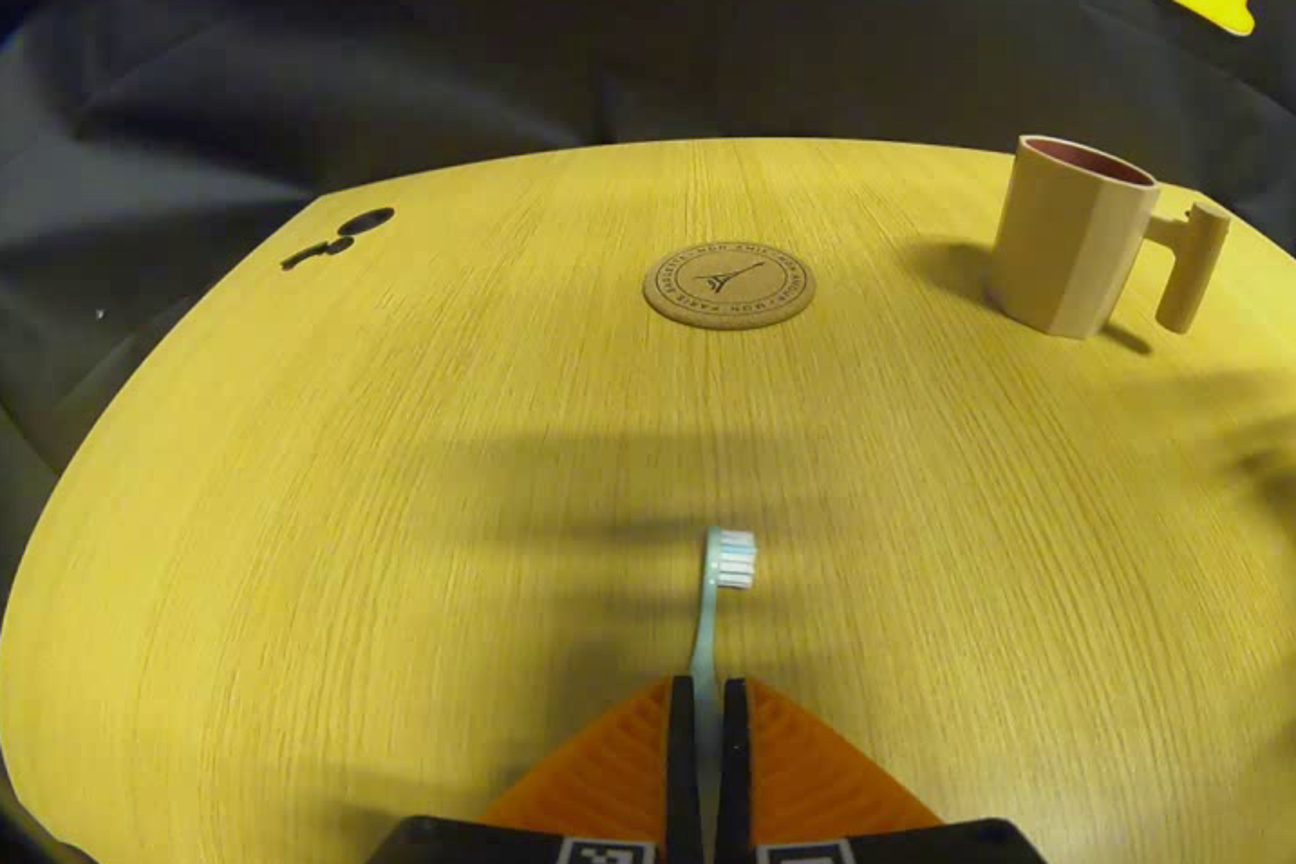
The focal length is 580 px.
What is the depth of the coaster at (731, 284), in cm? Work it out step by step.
True span ~ 9.3 cm
Edge pixels: (644, 286), (814, 286)
Span in pixels = 814 - 644 = 170 px
Depth = focal length * true span / span in pixels = 580 * 9.3 / 170 = 31.7 cm
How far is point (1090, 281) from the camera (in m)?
0.23
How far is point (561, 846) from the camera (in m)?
0.06
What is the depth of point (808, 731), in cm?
11.1
